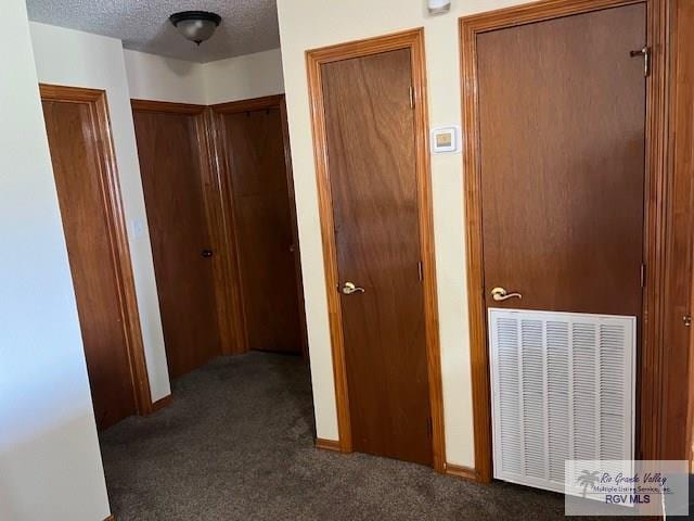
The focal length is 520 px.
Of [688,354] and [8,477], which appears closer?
[688,354]

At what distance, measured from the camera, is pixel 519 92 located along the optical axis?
1.94 m

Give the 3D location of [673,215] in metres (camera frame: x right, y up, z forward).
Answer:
(1.06, 0.15, 1.69)

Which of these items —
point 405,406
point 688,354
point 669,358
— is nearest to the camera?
point 688,354

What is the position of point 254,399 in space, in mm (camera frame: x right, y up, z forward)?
(-596, -896, 3330)

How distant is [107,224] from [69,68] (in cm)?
87

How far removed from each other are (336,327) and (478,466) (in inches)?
35.1

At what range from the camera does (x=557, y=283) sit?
2002 mm

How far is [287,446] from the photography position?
2721mm

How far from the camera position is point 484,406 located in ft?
7.37

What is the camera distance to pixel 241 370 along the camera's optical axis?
3.86 m

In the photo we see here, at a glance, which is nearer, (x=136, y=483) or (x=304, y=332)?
(x=136, y=483)

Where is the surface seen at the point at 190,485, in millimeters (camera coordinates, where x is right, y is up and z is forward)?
(-738, -1060, 2439)

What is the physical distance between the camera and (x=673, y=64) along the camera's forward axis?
1.64 m

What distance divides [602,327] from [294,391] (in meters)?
2.06

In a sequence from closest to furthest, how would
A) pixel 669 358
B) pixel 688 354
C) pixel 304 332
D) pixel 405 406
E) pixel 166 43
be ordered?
pixel 688 354 → pixel 669 358 → pixel 405 406 → pixel 166 43 → pixel 304 332

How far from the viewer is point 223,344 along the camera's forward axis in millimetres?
4234

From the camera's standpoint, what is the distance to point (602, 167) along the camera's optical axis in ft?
6.11

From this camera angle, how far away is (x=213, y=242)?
13.5ft

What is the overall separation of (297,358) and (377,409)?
63.4 inches

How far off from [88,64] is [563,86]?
251 centimetres

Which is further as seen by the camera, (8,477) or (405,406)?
(405,406)

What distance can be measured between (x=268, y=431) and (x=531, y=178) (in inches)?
76.5
